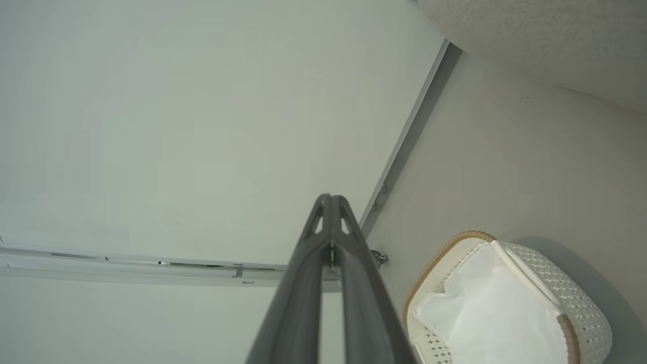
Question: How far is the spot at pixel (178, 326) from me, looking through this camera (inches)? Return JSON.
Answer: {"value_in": 27.3}

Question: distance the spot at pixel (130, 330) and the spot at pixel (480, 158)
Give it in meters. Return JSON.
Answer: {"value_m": 1.035}

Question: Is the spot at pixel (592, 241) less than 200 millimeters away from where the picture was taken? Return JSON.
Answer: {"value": false}

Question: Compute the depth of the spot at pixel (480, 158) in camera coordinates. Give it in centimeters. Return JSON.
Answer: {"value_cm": 58.1}

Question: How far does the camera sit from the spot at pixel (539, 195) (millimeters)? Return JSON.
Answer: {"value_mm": 446}

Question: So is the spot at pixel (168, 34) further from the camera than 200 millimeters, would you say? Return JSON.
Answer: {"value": true}

